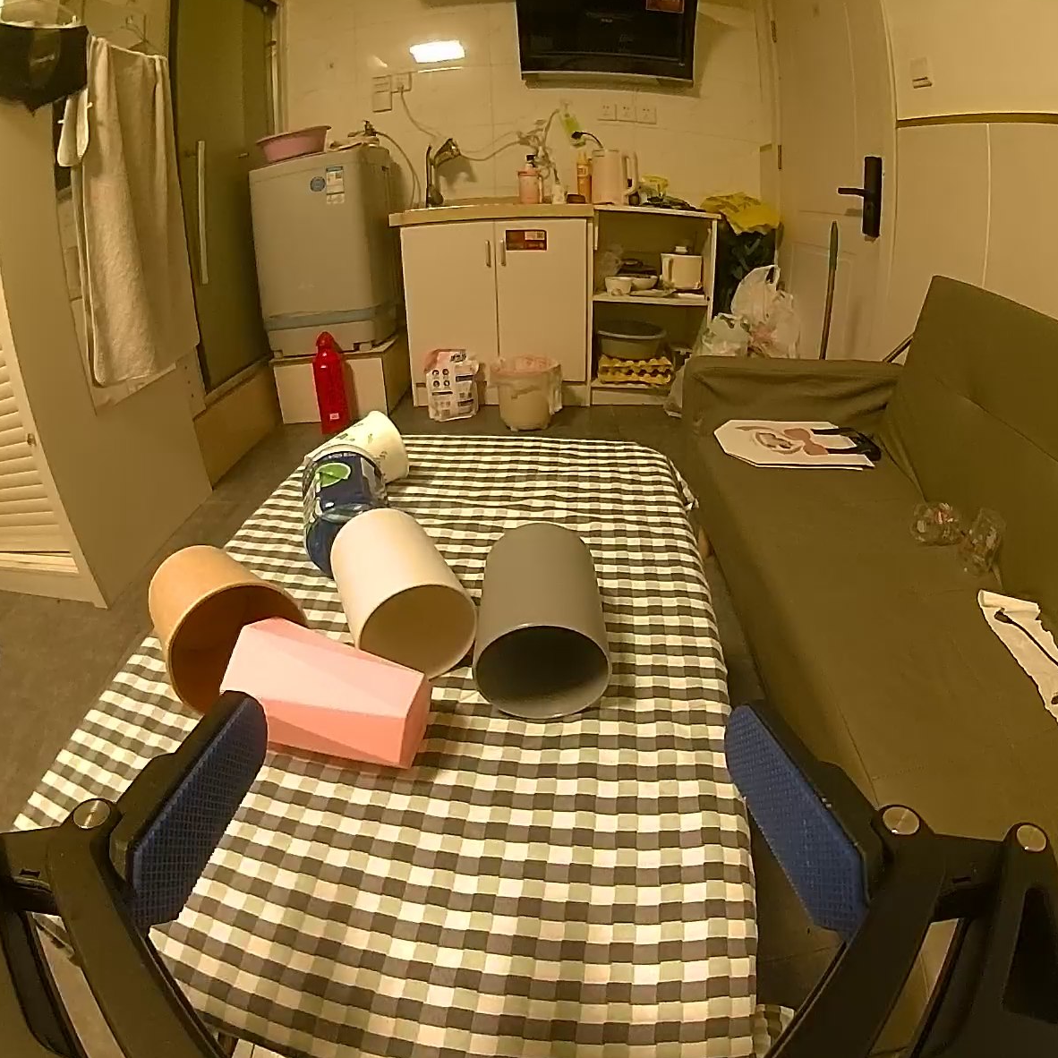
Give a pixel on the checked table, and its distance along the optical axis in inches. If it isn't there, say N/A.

(500, 850), 8.8 inches

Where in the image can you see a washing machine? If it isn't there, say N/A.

(320, 250)

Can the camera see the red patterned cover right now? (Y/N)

N.

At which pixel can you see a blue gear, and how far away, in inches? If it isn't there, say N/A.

N/A

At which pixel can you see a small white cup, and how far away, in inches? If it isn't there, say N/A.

(379, 444), 19.3 inches

